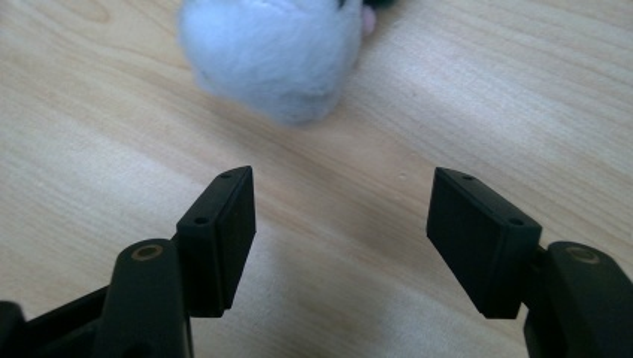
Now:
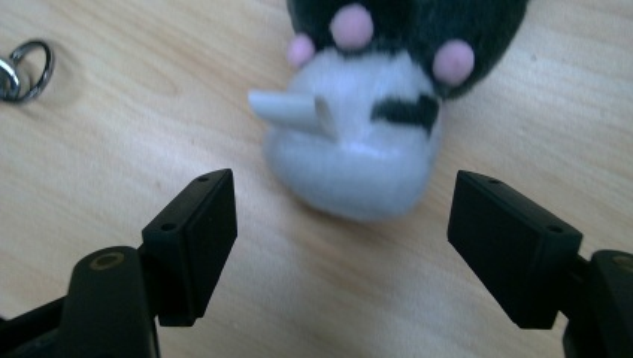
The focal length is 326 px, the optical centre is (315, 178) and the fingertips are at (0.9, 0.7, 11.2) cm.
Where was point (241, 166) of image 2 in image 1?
[177, 95]
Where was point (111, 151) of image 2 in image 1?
[35, 80]
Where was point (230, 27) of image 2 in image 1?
out of view
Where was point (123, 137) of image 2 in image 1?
[48, 66]
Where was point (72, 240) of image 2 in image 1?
out of view
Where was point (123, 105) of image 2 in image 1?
[50, 32]
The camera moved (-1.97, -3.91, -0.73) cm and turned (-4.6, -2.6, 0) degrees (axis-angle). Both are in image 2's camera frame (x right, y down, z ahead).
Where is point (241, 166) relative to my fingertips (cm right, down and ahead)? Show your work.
Same point in image 1: (177, 95)
Lens distortion: small
With the camera's turn undone = (177, 95) rotated by (4.6, 2.6, 0) degrees = (191, 68)
Shift in y = 68 - 166 = -98 px
Pixels from centre = 68 - 178 = -110 px
Depth = (focal length · move down - pixels from centre · move ahead) / shift = (326 · (-3.91) - (-110) · (-0.73)) / (-98) = (-1274.66 - 80.3) / (-98) = -1354.96 / (-98) = 13.8 cm
Right of the camera = (x - centre x) · depth / focal length = (241 - 315) · 13.8 / 326 = -3.1 cm
Down from the camera = (y - centre y) · depth / focal length = (166 - 178) · 13.8 / 326 = -0.5 cm
Offset = (right, down, depth) - fingertips = (-3.1, -0.5, 13.8) - (0.9, 0.7, 11.2) = (-4.0, -1.2, 2.6) cm
Is that point where the fingertips would close? no
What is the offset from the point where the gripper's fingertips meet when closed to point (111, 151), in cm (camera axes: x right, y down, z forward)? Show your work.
Same point in image 1: (35, 80)
Lens distortion: small
With the camera's turn undone = (35, 80) rotated by (4.6, 2.6, 0) degrees = (53, 55)
Shift in y = 55 - 151 = -96 px
Pixels from centre = 55 - 178 = -123 px
Depth = (focal length · move down - pixels from centre · move ahead) / shift = (326 · (-3.91) - (-123) · (-0.73)) / (-96) = (-1274.66 - 89.79) / (-96) = -1364.45 / (-96) = 14.2 cm
Right of the camera = (x - centre x) · depth / focal length = (111 - 315) · 14.2 / 326 = -8.9 cm
Down from the camera = (y - centre y) · depth / focal length = (151 - 178) · 14.2 / 326 = -1.2 cm
Offset = (right, down, depth) - fingertips = (-8.9, -1.2, 14.2) - (0.9, 0.7, 11.2) = (-9.8, -1.9, 3.0) cm
Is that point where the fingertips would close? no
